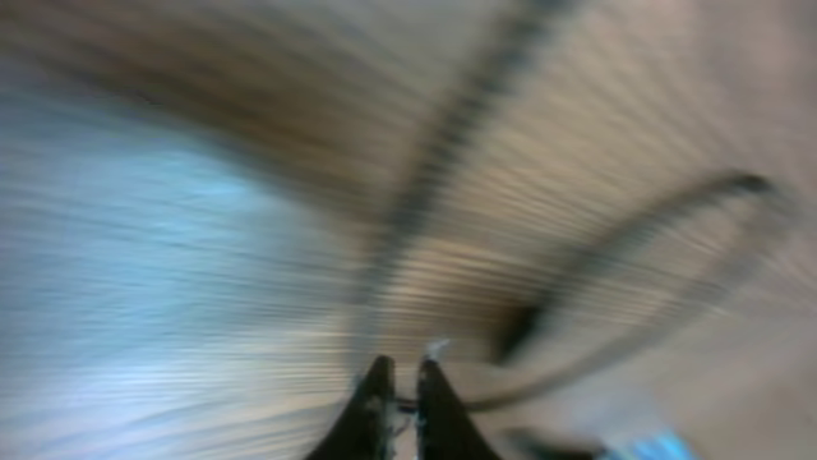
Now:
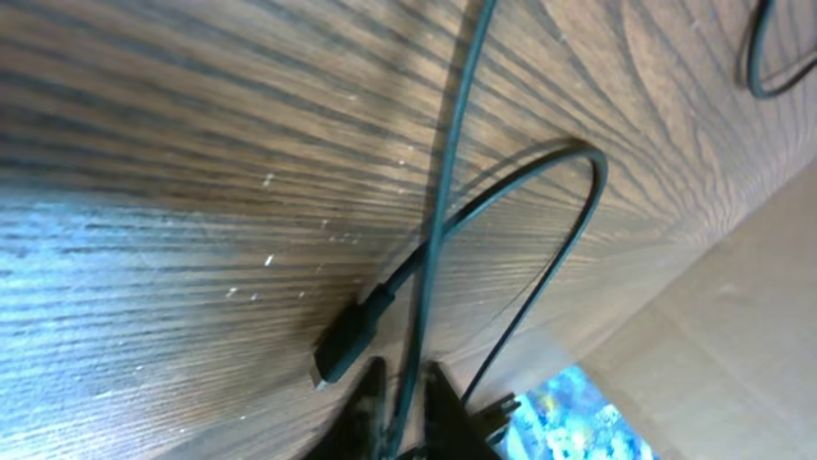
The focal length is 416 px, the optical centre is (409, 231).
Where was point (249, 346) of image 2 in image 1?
[457, 324]
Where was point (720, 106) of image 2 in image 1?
out of view
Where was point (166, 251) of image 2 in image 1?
[459, 242]
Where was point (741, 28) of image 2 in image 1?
out of view
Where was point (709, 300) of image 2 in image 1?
out of view
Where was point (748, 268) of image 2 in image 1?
out of view
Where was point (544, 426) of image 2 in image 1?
out of view
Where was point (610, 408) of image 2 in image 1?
out of view
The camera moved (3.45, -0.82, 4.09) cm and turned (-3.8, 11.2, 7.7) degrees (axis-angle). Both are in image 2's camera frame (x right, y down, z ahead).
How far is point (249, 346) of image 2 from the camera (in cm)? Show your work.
Match in image 1: (457, 324)
Lens distortion: small
With the camera's turn undone = (457, 324) rotated by (3.8, -11.2, -7.7) degrees = (386, 293)
Parallax in x = 386 - 249 = 137 px
Pixels from centre = 386 - 409 = -23 px
Depth = (focal length * move right - pixels from centre * move ahead) / parallax = (416 * 3.45 - (-23) * 4.09) / 137 = (1435.2 - (-94.07)) / 137 = 1529.27 / 137 = 11.2 cm
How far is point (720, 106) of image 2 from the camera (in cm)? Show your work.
Match in image 1: out of view, so can't triangulate
Estimated depth ~ 19.6 cm
